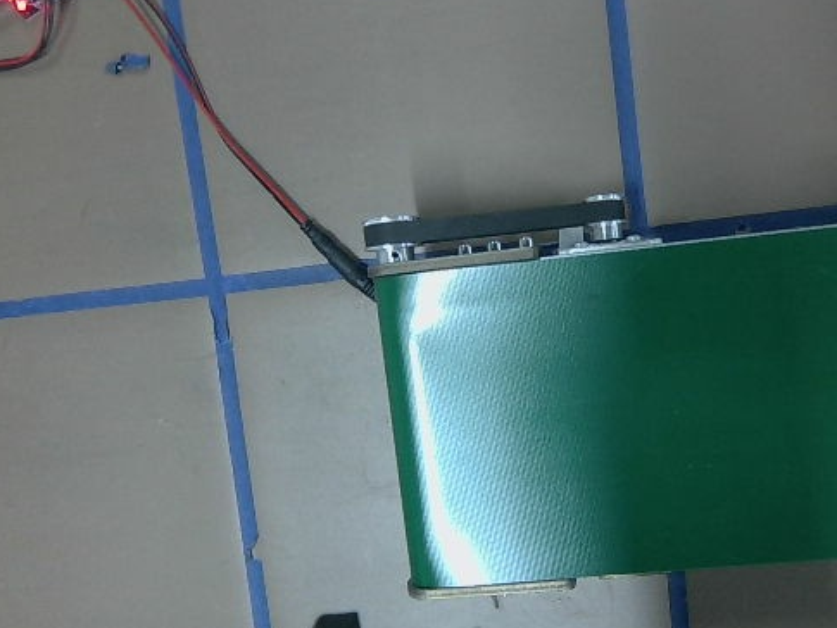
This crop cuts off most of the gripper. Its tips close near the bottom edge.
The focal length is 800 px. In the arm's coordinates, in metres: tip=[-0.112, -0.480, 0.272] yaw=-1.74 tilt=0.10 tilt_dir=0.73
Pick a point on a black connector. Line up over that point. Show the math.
Black connector: pixel (347, 263)
Spot straight below the gripper: (604, 440)
Error right in the image ≈ -0.139 m
Error up in the image ≈ 0.088 m
Image right, in the arm's axes = (cos(yaw), sin(yaw)) = (cos(-1.74), sin(-1.74)) = (-0.168, -0.986)
Image up, in the arm's axes = (-sin(yaw), cos(yaw)) = (0.986, -0.168)
Move = error right × image right + error up × image up = -0.139 × (-0.168, -0.986) + 0.088 × (0.986, -0.168) = (0.110, 0.122) m
New position = tip + move = (-0.112, -0.480) + (0.110, 0.122) = (-0.002, -0.358) m
Length of the move = √(0.110² + 0.122²) = 0.164 m
Already lined up (within 0.02 m)? 0.164 ≥ 0.02, so no
